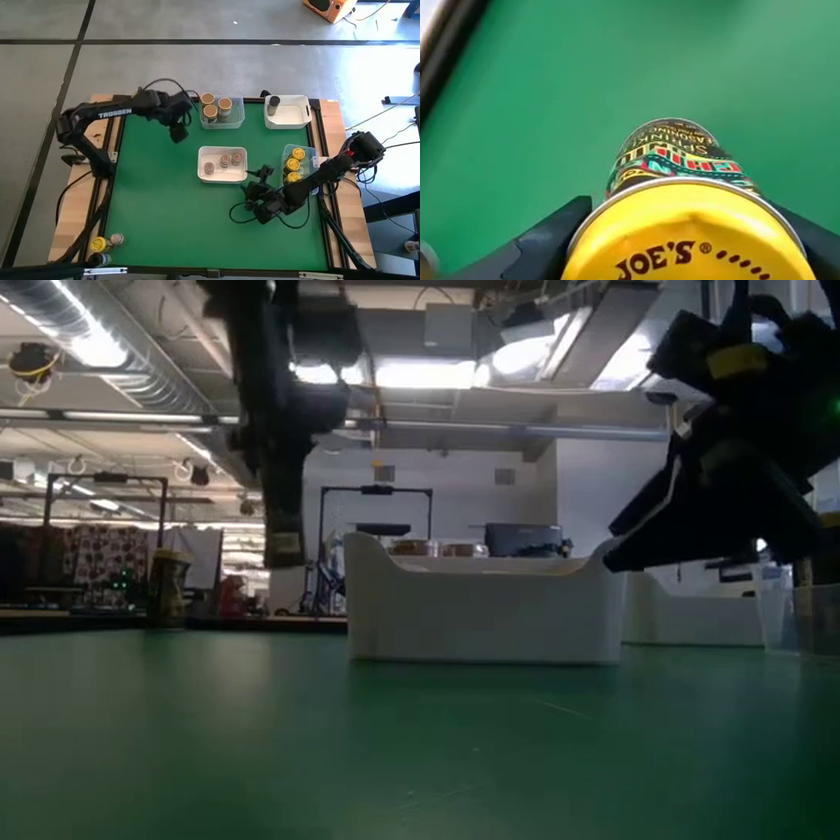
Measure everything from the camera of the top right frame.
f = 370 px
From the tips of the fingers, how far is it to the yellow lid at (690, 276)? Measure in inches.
~1.8 inches.
